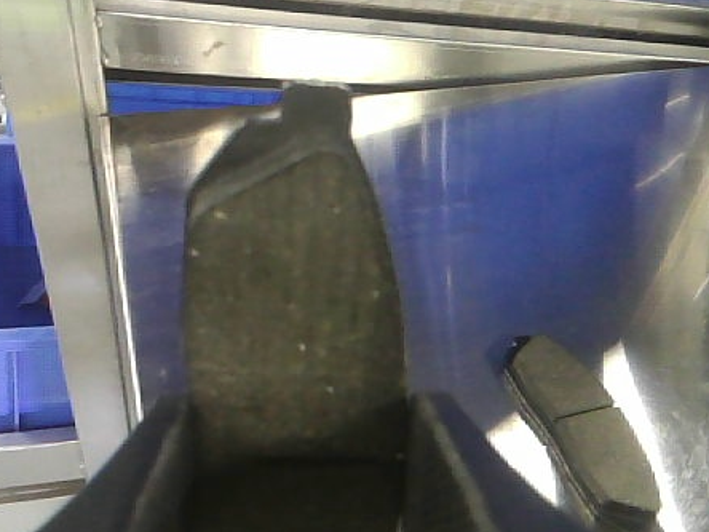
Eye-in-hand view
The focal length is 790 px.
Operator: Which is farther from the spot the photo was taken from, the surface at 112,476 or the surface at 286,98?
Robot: the surface at 286,98
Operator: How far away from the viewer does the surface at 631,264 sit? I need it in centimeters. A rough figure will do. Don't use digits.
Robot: forty-eight centimetres
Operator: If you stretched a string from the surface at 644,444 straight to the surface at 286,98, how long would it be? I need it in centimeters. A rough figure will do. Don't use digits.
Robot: thirty-two centimetres
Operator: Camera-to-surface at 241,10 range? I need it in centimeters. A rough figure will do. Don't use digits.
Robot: fifty-five centimetres
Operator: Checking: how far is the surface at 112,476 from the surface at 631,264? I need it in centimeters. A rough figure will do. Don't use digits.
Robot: forty-four centimetres
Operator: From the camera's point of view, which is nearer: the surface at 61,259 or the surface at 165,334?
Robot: the surface at 165,334
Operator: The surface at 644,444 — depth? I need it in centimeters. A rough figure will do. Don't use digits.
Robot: thirty-eight centimetres
